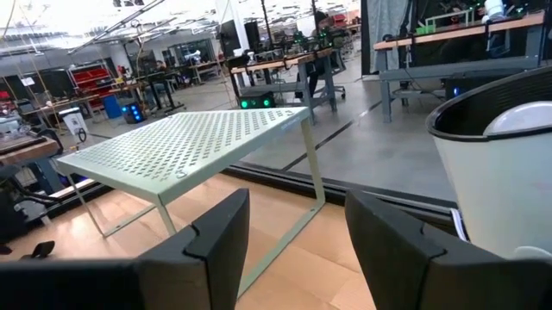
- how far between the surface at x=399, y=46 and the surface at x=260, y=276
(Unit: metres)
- 2.90 m
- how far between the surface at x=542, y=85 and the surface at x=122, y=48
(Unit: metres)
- 5.04 m
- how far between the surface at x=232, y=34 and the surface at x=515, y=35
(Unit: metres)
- 2.98 m
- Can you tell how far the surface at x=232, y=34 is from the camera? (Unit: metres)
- 3.73 m
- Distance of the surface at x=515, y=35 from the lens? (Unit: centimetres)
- 218 cm
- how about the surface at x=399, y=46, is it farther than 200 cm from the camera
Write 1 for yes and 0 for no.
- 1
